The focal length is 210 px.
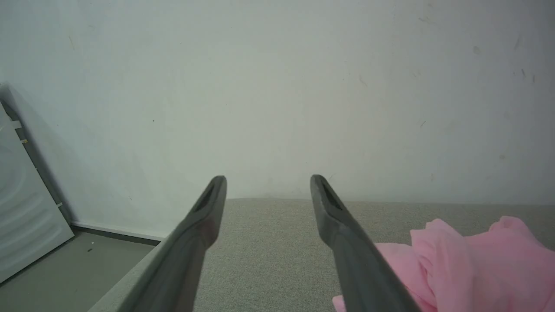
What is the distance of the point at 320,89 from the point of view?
18.34 inches

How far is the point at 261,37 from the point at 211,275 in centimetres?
46.0

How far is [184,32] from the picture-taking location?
1.656ft

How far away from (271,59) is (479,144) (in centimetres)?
46.7

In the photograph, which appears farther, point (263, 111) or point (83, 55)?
point (83, 55)

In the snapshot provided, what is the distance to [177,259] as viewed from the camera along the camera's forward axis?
6.1 centimetres

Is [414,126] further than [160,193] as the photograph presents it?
No

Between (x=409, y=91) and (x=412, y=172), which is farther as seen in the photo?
(x=412, y=172)

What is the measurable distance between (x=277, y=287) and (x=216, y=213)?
0.779 feet

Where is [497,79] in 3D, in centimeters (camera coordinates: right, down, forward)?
(40.5, -13.0, 36.5)

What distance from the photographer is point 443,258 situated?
156 mm

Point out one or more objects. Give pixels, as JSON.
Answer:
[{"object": "garment", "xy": [477, 255]}, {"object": "white panel", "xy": [26, 216]}]

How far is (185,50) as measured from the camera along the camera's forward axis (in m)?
0.52

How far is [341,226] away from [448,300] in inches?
5.37

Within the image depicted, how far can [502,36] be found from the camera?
13.43 inches

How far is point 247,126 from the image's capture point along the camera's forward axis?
21.91 inches

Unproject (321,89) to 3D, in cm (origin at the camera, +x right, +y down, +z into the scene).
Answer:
(10.0, -13.4, 46.5)

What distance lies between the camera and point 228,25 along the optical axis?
1.539ft
